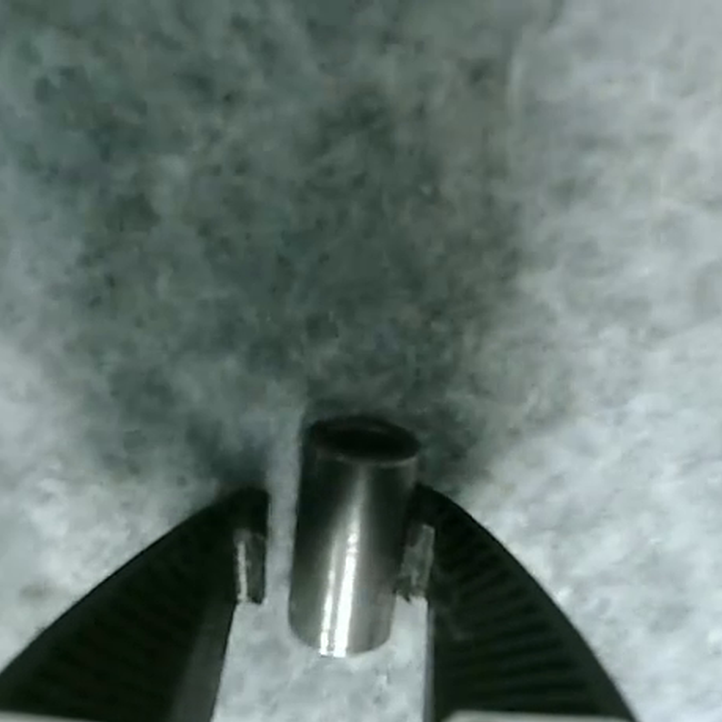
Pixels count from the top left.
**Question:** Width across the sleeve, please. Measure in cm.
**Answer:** approx. 1.7 cm

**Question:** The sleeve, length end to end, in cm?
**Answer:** approx. 3.7 cm

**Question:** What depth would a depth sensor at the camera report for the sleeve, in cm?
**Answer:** approx. 10.2 cm

